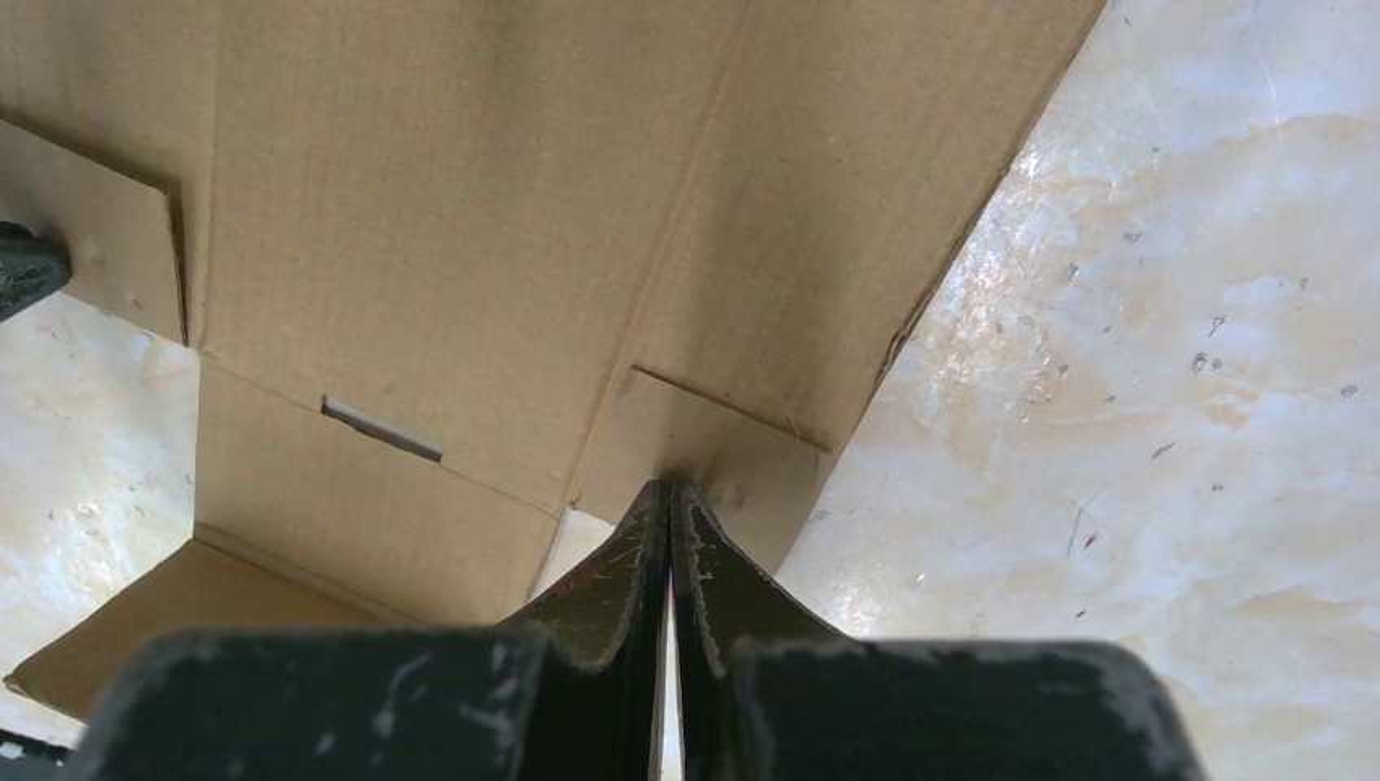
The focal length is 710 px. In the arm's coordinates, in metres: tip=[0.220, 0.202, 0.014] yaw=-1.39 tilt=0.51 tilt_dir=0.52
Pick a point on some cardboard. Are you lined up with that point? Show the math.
Cardboard: at (69, 199)
Going straight down, the gripper lands at: (674, 484)
Offset right in the picture ≈ -0.127 m
Offset up in the picture ≈ 0.058 m
Picture right, in the arm's axes = (cos(yaw), sin(yaw)) = (cos(-1.39), sin(-1.39)) = (0.180, -0.984)
Picture up, in the arm's axes = (-sin(yaw), cos(yaw)) = (0.984, 0.180)
Move = offset right × picture right + offset up × picture up = -0.127 × (0.180, -0.984) + 0.058 × (0.984, 0.180) = (0.034, 0.135) m
Target = tip + move = (0.220, 0.202) + (0.034, 0.135) = (0.254, 0.337) m
Length of the move = √(0.034² + 0.135²) = 0.139 m
Lined up (within 0.02 m)? 0.139 ≥ 0.02, so no
